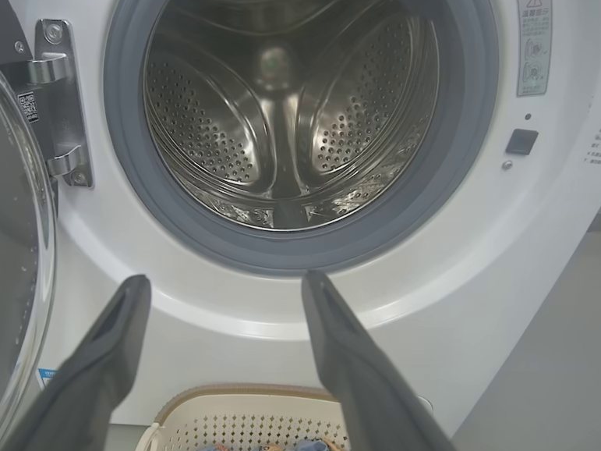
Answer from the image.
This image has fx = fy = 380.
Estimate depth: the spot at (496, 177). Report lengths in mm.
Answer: 378mm
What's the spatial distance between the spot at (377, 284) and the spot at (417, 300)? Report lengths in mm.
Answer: 45mm
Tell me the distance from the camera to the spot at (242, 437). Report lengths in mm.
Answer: 486mm
